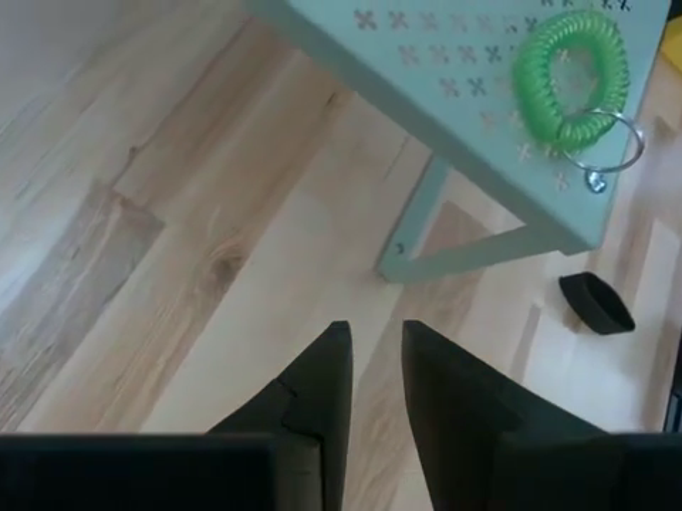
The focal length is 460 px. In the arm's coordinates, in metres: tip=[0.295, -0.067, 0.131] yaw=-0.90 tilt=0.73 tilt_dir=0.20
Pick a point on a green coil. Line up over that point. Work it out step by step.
Green coil: at (583, 29)
Where the gripper would land: (254, 371)
Gap right in the picture ≈ 0.077 m
Gap up in the picture ≈ 0.110 m
Picture right, in the arm's axes = (cos(yaw), sin(yaw)) = (cos(-0.90), sin(-0.90)) = (0.622, -0.783)
Picture up, in the arm's axes = (-sin(yaw), cos(yaw)) = (0.783, 0.622)
Move = gap right · picture right + gap up · picture up = 0.077 · (0.622, -0.783) + 0.110 · (0.783, 0.622) = (0.134, 0.008) m
Goal = tip + move = (0.295, -0.067) + (0.134, 0.008) = (0.429, -0.059) m
Distance to move = √(0.134² + 0.008²) = 0.134 m
Lined up before the move (within 0.02 m)? 0.134 ≥ 0.02, so no
